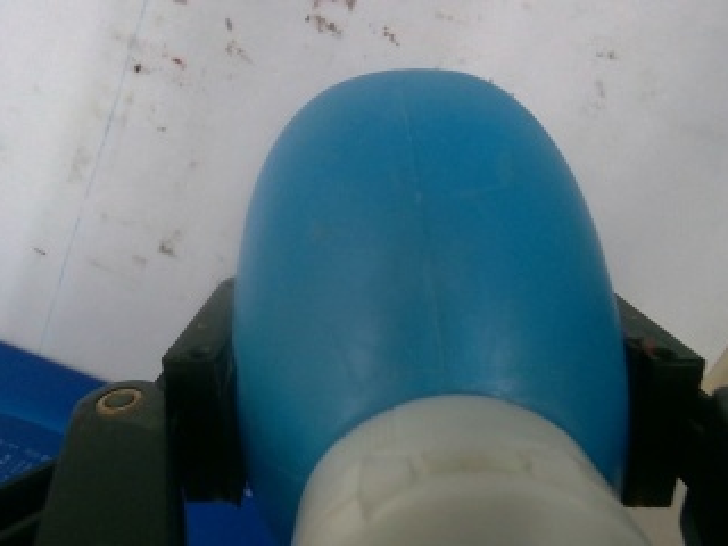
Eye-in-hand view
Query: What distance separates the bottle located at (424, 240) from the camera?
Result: 7.2 cm
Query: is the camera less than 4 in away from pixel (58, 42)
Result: nope
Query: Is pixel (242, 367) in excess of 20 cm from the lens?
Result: nope
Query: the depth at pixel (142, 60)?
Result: 20.3 cm
